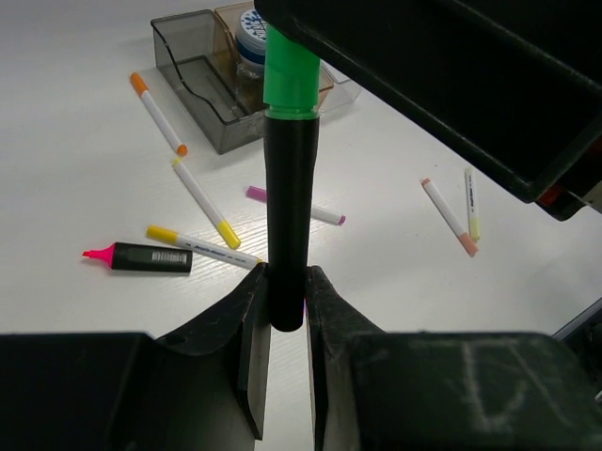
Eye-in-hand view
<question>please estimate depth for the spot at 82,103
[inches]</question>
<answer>The camera is 16.3 in from the spot at 82,103.</answer>
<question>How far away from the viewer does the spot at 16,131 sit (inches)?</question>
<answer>14.9 in.</answer>
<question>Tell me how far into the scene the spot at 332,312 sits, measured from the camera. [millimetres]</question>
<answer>Close to 93 mm.</answer>
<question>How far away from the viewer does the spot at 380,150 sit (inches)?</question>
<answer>Close to 20.8 in.</answer>
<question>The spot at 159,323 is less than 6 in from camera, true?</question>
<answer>No.</answer>
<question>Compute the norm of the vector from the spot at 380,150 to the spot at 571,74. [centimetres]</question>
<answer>I'd say 47.1 cm.</answer>
